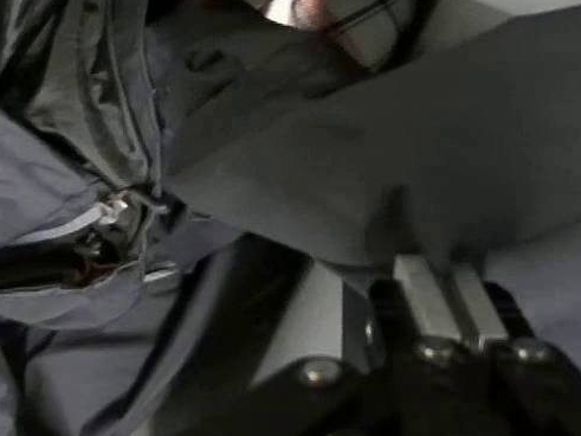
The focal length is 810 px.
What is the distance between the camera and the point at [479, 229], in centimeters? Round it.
~17 cm
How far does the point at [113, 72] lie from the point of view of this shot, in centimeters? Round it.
~44 cm
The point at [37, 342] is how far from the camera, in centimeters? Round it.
~59 cm
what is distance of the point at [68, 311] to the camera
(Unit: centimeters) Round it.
~53 cm
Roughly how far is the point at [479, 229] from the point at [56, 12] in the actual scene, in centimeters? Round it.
~34 cm
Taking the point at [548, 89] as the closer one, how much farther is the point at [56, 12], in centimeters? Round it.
~27 cm
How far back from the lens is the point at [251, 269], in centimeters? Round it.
~58 cm
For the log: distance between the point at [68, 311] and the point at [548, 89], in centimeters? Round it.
~42 cm
